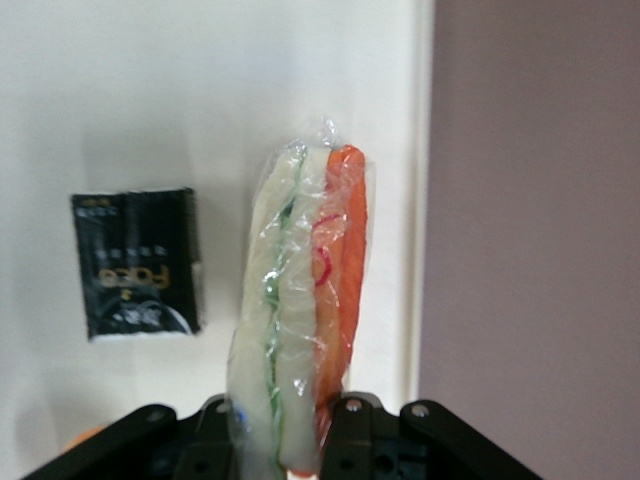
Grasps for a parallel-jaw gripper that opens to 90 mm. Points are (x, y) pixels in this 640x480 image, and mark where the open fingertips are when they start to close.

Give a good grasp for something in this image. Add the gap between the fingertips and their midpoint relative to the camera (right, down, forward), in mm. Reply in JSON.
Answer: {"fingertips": [[76, 277], [225, 264]], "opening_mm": 76, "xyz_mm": [-91, 16, 203]}

